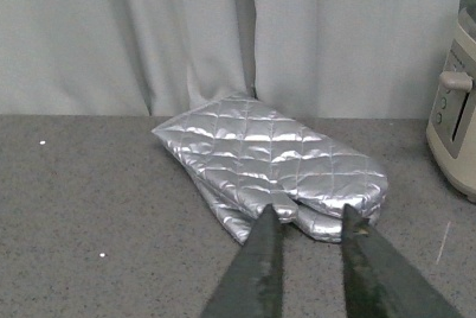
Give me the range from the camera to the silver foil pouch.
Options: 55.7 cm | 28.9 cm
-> 55.7 cm
